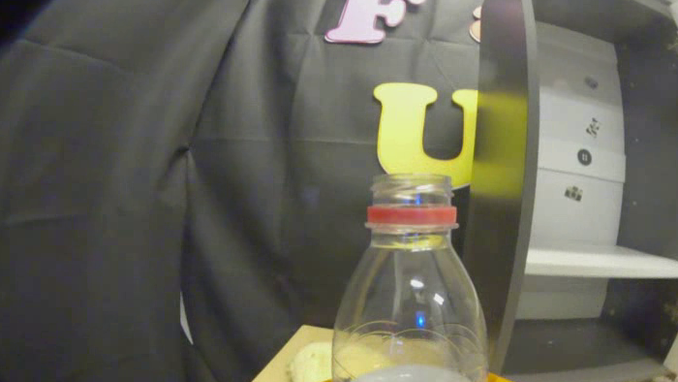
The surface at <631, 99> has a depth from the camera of 45 cm.
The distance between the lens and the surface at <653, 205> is 37 cm.
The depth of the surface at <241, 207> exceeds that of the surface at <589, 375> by 51 cm.
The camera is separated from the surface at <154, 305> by 63 cm.
